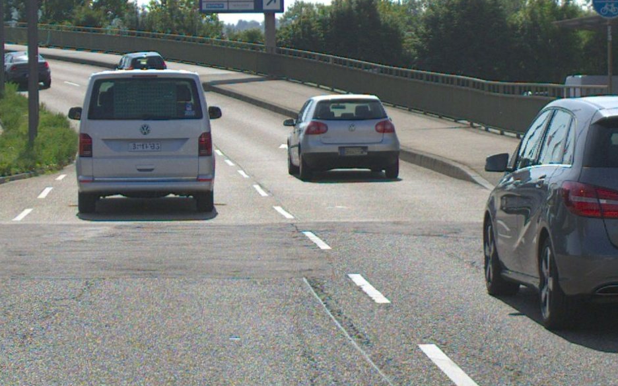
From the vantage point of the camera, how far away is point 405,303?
54.1ft

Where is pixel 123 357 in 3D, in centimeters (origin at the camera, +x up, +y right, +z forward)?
(-95, -108, 1319)

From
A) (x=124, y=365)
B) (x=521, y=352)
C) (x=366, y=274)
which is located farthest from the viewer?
(x=366, y=274)

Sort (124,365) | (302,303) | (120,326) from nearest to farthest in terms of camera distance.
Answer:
(124,365), (120,326), (302,303)

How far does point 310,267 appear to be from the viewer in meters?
19.6

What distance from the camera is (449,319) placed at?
1535cm

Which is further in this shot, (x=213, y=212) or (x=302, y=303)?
(x=213, y=212)

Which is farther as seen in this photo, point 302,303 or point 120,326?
point 302,303

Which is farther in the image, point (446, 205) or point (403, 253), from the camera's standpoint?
point (446, 205)

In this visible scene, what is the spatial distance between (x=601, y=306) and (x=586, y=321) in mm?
144

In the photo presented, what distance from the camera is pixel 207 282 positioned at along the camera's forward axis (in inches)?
716

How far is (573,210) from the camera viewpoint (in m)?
14.0

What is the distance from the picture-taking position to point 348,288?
58.1 ft

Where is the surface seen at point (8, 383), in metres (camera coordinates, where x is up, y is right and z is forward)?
(-1.01, -1.60, 12.05)

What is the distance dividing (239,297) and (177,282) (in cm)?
128

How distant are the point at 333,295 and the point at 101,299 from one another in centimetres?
180

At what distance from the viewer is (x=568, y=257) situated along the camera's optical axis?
48.5 feet

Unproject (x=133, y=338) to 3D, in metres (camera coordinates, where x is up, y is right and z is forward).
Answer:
(-0.91, -1.11, 14.35)

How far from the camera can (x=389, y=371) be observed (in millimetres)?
12617

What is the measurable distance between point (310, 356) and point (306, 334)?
120cm

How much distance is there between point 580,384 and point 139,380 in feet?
7.69

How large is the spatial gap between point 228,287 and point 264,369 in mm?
5115

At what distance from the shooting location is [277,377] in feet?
40.2
